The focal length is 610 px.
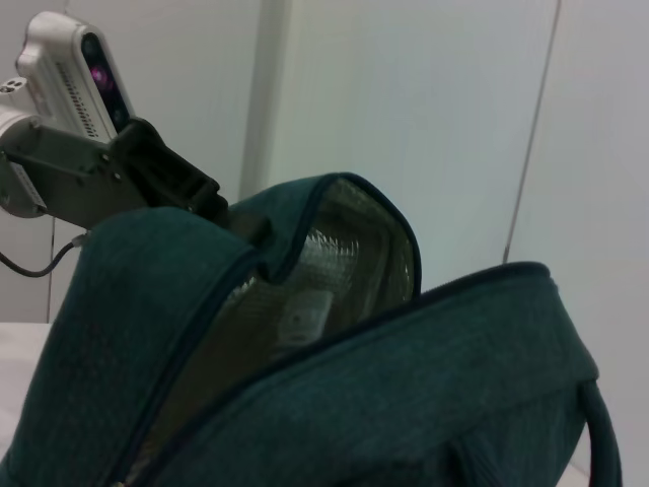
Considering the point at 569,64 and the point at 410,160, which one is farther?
the point at 410,160

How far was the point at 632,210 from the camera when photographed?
427mm

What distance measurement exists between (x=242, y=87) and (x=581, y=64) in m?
0.79

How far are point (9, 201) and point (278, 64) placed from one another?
79.1 centimetres

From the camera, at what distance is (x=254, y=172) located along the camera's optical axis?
118.1 cm

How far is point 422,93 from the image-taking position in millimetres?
655

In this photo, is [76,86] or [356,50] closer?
[76,86]

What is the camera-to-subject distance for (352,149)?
2.612 feet

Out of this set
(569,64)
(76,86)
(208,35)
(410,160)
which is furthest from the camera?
(208,35)

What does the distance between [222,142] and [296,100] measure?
26.3 cm

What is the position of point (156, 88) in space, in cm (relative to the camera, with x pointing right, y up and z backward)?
(-32.2, 29.0, -113.9)

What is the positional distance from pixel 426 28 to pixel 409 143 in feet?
0.39

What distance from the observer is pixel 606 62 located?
44.8 centimetres

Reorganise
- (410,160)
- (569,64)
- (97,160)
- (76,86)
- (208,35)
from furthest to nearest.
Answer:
(208,35) → (410,160) → (569,64) → (76,86) → (97,160)

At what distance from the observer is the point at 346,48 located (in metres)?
0.82

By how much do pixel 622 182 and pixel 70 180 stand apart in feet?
1.17

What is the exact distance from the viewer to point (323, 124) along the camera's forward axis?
34.61 inches

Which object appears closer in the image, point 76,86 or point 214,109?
point 76,86

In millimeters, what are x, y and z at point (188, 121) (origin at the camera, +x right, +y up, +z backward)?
(-271, 236, -1165)

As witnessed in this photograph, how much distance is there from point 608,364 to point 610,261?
2.89 inches

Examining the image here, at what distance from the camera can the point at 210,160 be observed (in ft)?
3.91

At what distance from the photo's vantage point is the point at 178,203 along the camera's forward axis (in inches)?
10.70

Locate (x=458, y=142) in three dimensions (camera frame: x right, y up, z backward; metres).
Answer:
(0.124, 0.100, -0.597)
